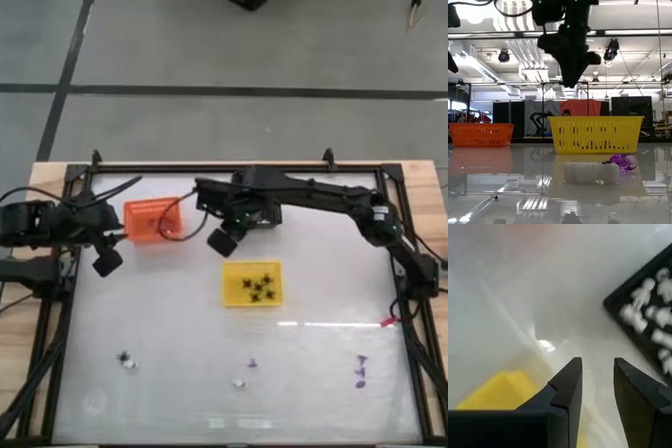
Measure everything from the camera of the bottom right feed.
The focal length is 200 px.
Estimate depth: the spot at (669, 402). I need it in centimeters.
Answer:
Close to 6.0 cm.
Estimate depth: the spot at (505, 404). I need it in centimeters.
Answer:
Close to 24.9 cm.
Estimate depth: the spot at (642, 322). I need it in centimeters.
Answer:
Close to 21.8 cm.
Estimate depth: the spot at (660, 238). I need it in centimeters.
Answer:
Close to 21.5 cm.
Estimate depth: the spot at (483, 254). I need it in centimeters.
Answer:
Close to 23.3 cm.
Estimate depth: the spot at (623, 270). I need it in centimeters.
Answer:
Close to 22.3 cm.
